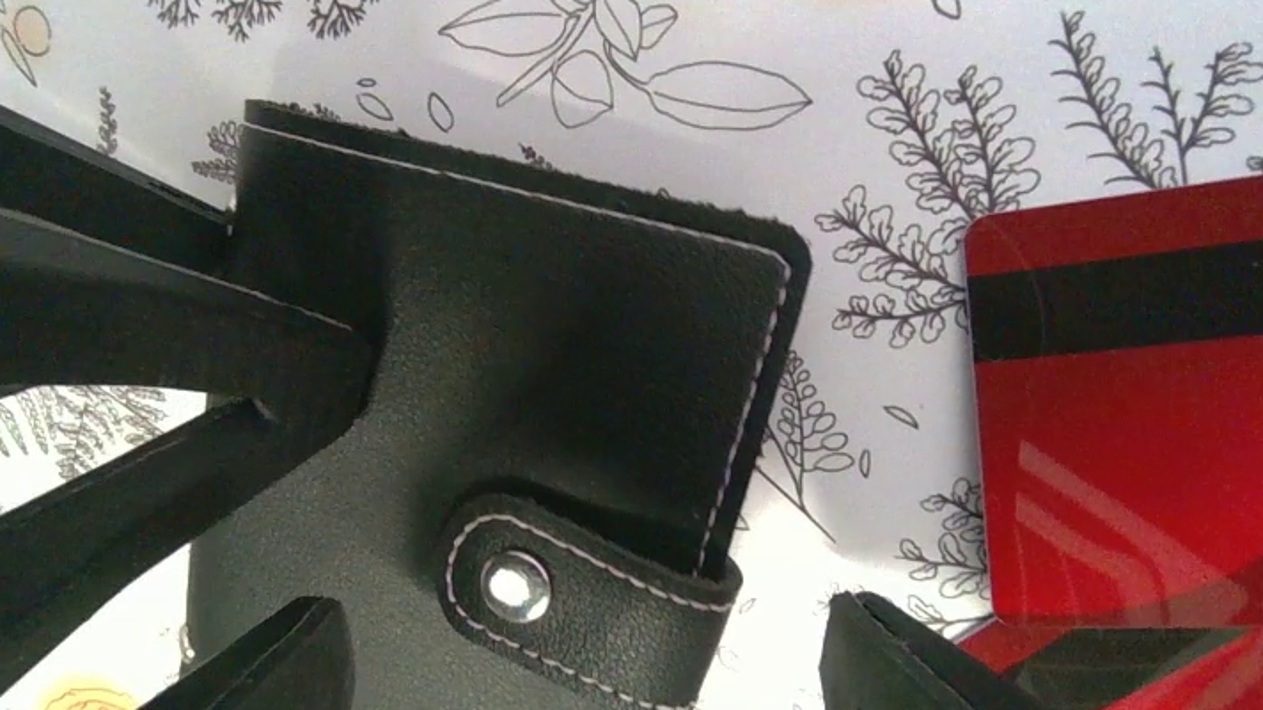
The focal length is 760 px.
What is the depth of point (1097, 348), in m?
0.092
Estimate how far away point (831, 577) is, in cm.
10.8
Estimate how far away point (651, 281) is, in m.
0.093
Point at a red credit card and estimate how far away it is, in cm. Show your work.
Location: (1148, 295)
Edge pixels: (1147, 194), (1147, 625)
Size in the image = 625 − 194 = 431 px
Physical size ≈ 5.4 cm
Depth = focal length × physical size ÷ size in the image = 760 × 5.4 ÷ 431 = 9.5 cm
